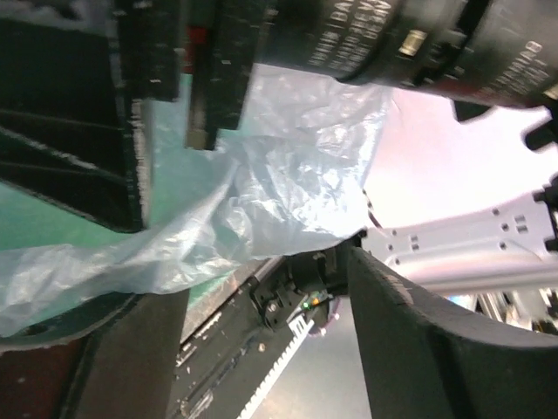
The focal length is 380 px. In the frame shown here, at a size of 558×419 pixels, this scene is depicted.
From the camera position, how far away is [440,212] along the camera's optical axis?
75.1 centimetres

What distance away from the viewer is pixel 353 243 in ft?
1.560

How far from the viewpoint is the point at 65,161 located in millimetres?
95

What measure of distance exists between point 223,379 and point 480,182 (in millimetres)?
553

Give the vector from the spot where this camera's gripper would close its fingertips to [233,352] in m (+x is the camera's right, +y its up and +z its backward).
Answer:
(-0.052, -0.158, -0.316)

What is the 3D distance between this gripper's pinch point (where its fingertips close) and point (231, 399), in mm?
364

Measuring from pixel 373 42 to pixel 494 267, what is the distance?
361mm

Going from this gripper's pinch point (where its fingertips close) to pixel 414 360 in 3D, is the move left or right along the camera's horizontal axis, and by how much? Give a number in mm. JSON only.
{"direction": "right", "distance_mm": 34}

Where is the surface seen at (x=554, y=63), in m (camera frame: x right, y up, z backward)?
(0.078, 0.041, -0.108)

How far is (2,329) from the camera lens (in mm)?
144

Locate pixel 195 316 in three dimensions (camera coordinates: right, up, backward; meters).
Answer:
(-0.098, -0.126, -0.440)

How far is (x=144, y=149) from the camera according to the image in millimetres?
94

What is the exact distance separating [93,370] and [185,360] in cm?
38.1

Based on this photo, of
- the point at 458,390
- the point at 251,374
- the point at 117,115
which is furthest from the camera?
the point at 251,374

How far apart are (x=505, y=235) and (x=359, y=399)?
1.329ft

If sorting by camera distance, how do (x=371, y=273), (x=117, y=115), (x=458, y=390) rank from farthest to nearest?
(x=371, y=273) > (x=117, y=115) > (x=458, y=390)

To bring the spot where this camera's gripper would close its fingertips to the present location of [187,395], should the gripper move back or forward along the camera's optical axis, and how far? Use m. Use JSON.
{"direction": "forward", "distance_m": 0.258}

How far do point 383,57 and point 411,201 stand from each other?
715 millimetres

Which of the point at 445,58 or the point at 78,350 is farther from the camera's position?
the point at 445,58

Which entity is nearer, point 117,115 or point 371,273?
point 117,115

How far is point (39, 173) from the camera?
0.099 meters

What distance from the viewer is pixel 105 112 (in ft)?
0.281

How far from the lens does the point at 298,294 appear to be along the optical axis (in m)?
0.560

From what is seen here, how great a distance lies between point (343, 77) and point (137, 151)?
6.1 centimetres

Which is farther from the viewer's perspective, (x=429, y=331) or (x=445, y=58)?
(x=445, y=58)

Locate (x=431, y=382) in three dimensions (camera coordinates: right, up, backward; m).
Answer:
(0.029, -0.033, -0.073)

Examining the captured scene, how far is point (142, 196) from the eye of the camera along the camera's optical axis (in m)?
0.102
